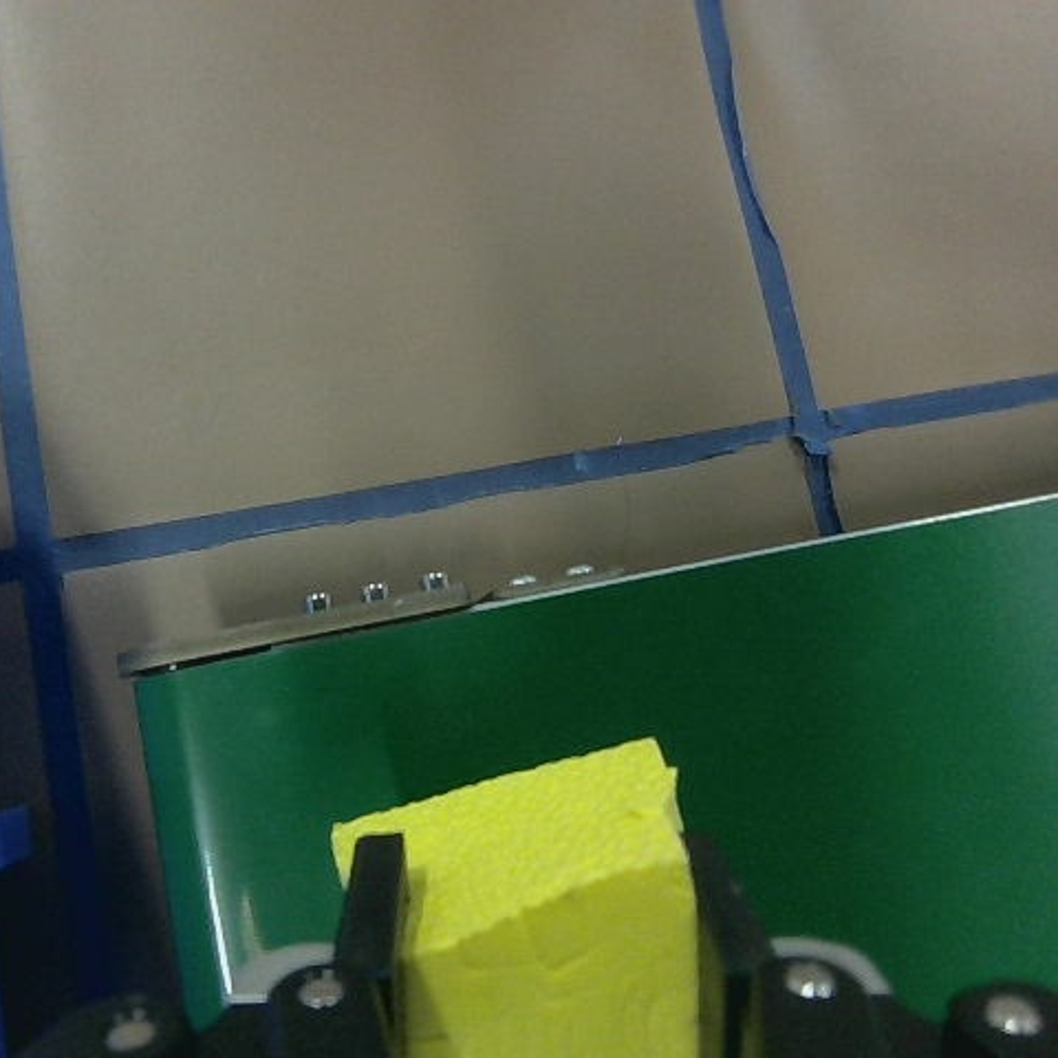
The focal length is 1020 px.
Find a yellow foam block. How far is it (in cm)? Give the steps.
Location: (552, 913)
Edges: (407, 938), (693, 894)
Size in the image = √((693 − 407)² + (938 − 894)²) = 289 px
Physical size ≈ 3.7 cm
Depth = focal length × physical size ÷ size in the image = 1020 × 3.7 ÷ 289 = 13.1 cm
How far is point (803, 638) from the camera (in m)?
0.25
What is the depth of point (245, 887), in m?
0.22
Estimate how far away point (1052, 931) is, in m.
0.24
